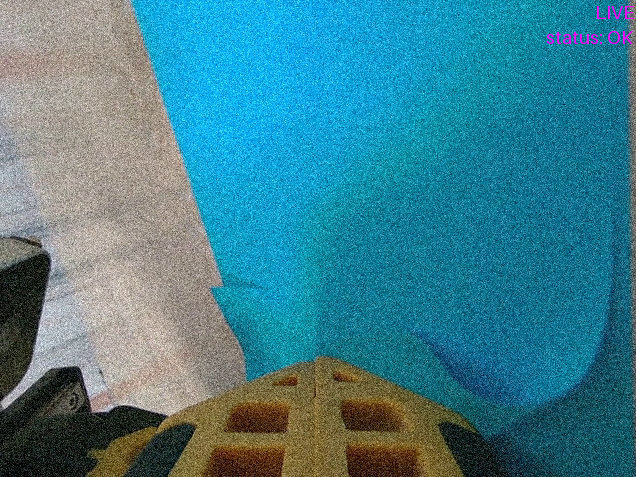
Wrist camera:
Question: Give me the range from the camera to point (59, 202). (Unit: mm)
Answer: 351 millimetres

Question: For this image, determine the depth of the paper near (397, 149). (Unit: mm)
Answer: 56 millimetres

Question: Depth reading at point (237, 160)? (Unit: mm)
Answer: 89 millimetres

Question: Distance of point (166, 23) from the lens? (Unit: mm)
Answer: 93 millimetres

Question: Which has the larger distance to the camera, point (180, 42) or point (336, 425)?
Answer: point (180, 42)

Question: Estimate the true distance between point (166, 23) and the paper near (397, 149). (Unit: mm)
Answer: 71 millimetres

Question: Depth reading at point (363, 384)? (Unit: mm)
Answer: 78 millimetres

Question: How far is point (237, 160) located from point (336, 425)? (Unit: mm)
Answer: 59 millimetres

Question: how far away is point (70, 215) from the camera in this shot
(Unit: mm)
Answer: 323 millimetres

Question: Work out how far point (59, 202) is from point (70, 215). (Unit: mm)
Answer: 43 millimetres

